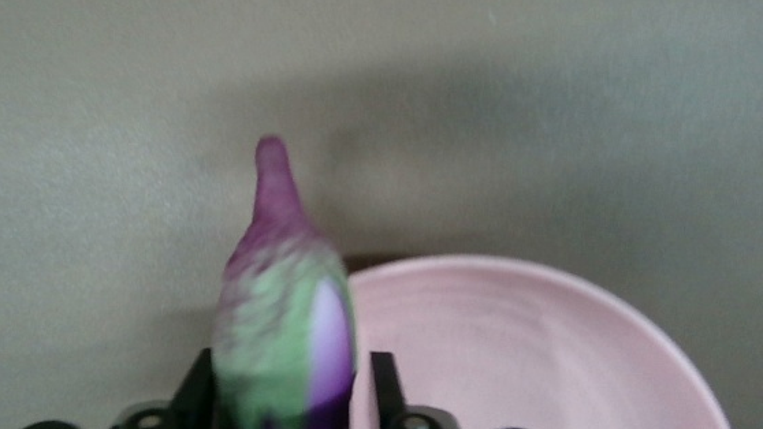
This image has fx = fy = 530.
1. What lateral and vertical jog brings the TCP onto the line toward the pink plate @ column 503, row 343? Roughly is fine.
71 millimeters to the right, 10 millimeters up
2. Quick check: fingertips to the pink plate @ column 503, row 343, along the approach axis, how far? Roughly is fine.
22 millimeters
